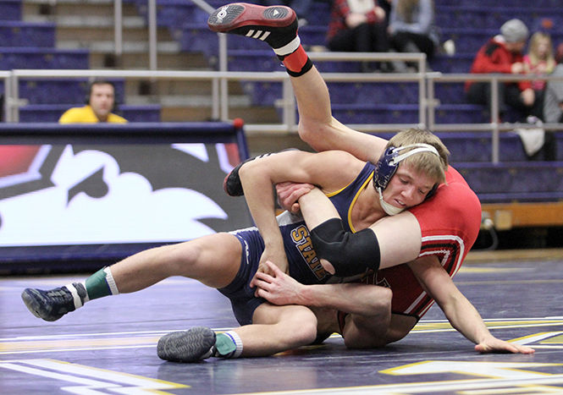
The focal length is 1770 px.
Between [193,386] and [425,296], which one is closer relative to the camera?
[193,386]

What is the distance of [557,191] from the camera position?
15420mm

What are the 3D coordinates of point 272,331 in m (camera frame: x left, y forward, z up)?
(0.03, 5.53, -0.42)

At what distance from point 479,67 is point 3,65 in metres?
4.28

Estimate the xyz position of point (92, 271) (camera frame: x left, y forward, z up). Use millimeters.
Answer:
(1255, 11766, -495)

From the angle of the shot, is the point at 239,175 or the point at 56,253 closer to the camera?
the point at 239,175

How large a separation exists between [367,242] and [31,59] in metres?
10.8

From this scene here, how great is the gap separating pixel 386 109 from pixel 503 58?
1.23 metres

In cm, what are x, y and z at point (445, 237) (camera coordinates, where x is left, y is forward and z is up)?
(-53, 568, -13)

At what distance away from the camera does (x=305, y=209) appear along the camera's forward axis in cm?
580

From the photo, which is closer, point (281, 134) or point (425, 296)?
point (425, 296)

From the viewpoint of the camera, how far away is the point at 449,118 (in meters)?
16.6

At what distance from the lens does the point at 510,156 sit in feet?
51.7

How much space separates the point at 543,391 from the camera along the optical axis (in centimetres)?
418

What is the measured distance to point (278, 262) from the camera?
19.4 ft

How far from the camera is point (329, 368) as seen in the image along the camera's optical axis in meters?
5.02

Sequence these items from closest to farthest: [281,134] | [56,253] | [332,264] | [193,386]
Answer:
[193,386], [332,264], [56,253], [281,134]

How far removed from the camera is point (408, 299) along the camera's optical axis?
19.7 feet

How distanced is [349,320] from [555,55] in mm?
11931

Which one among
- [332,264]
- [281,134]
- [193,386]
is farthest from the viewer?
[281,134]

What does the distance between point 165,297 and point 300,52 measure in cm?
325

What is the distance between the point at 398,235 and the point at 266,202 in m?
0.65

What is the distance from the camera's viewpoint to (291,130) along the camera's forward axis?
46.0 ft
